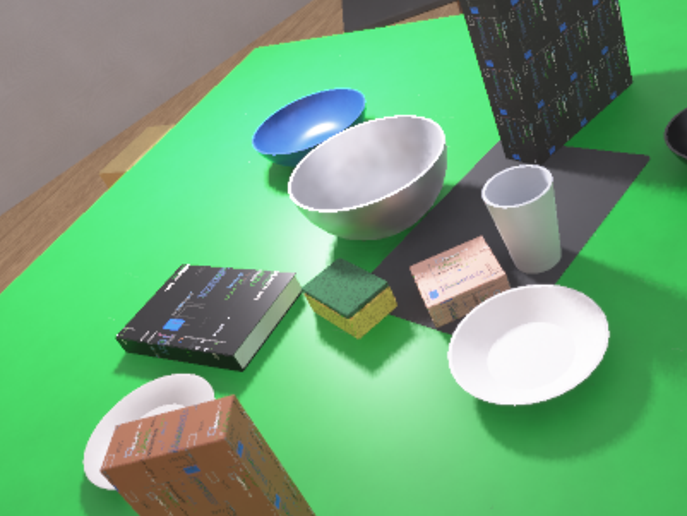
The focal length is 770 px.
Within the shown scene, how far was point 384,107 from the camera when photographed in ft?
3.969

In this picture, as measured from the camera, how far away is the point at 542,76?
0.879 m

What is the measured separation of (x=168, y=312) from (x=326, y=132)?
41.6cm

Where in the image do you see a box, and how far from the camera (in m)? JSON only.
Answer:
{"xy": [216, 496], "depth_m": 0.550}

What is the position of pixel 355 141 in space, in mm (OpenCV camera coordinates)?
(16, -152, 1004)

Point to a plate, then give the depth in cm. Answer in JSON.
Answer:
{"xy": [528, 345], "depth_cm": 70.0}

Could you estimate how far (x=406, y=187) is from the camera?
837 millimetres

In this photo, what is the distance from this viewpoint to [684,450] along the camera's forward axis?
1.852 ft

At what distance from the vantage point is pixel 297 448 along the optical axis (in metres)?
0.719

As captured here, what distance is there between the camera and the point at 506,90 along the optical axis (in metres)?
0.879

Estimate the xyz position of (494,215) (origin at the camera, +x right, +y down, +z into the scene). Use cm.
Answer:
(14.7, -4.2, 74.4)

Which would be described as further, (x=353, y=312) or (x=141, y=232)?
(x=141, y=232)

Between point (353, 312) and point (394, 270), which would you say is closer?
point (353, 312)

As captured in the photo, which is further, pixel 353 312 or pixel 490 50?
pixel 490 50

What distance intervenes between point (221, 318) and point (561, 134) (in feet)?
1.514

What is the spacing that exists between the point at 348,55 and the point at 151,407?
83.0 centimetres

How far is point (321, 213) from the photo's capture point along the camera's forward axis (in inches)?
34.02

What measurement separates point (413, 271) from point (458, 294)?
0.070 meters

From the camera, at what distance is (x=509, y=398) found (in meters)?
0.644
